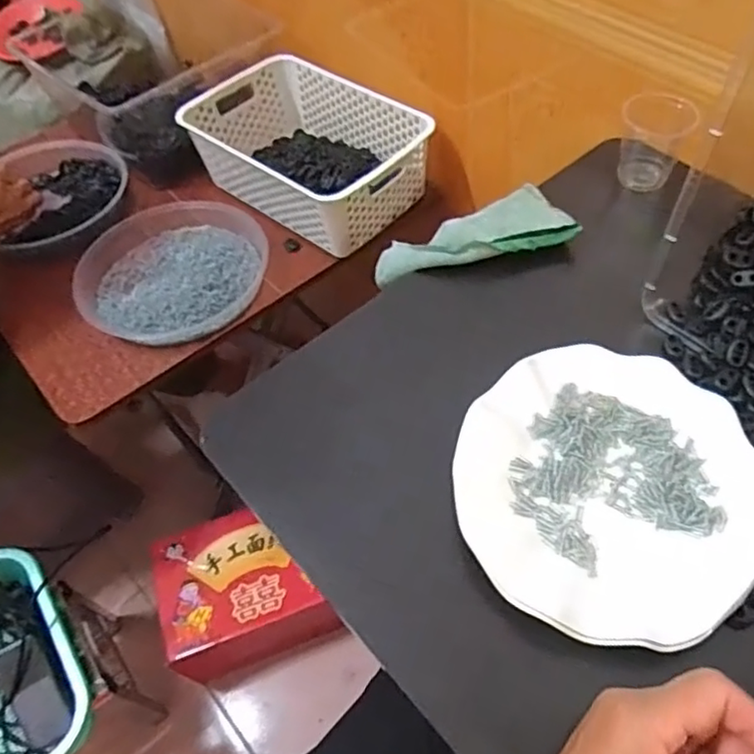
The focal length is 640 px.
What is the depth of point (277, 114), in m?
0.834
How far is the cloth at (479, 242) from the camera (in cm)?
55.2
